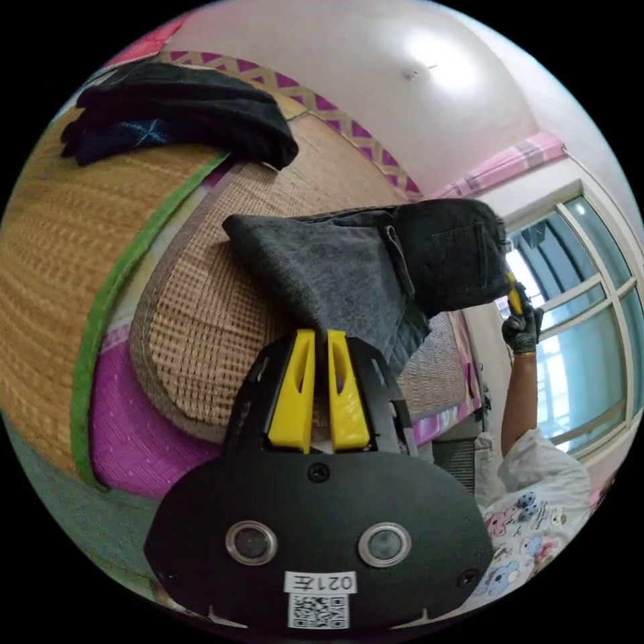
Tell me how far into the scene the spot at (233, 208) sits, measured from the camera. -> 21.4 cm.
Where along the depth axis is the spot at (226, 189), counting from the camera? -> 21.5 cm.
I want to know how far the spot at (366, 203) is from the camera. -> 65.0 cm.
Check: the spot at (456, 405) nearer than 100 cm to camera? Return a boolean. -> True
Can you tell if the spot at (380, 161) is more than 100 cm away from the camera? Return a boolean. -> True
